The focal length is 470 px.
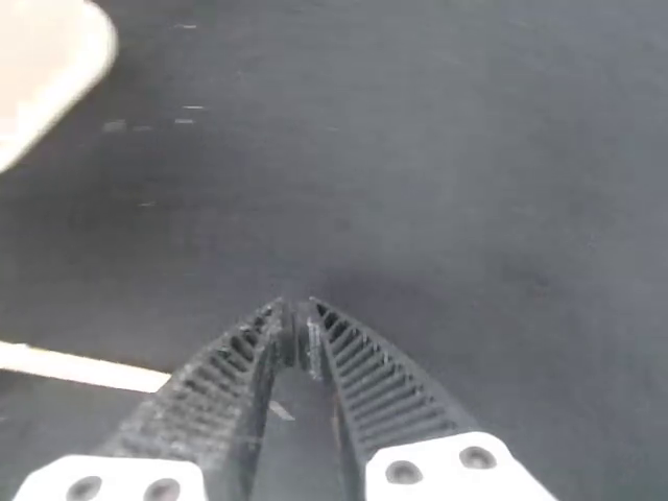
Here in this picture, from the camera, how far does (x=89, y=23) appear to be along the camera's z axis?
153mm

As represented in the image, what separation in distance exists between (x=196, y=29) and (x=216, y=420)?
0.427ft

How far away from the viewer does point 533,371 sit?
15.3 cm

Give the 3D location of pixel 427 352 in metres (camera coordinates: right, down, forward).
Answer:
(0.031, 0.034, 0.150)

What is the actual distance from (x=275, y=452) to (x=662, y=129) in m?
0.176

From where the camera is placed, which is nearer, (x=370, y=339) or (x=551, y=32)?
(x=370, y=339)

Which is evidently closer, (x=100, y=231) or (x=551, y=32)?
(x=100, y=231)

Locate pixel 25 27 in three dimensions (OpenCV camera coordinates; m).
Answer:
(-0.095, -0.068, 0.148)

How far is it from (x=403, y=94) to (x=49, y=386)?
5.65 inches

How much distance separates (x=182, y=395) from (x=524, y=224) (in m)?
0.123

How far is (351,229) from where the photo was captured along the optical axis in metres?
0.154

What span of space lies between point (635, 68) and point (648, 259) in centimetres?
7.3

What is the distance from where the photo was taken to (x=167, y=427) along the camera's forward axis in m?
0.084

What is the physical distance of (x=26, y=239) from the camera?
142mm

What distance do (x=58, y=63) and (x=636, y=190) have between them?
7.77 inches

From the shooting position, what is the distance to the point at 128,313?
0.142m

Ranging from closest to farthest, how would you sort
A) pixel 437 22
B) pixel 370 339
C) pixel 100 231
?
pixel 370 339, pixel 100 231, pixel 437 22

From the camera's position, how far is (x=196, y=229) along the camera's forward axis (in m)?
0.148

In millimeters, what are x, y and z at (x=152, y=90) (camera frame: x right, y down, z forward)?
(-57, -50, 155)

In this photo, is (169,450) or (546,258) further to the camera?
(546,258)

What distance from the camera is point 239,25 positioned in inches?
6.40

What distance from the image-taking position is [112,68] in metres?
0.155

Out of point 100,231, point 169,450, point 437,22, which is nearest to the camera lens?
point 169,450
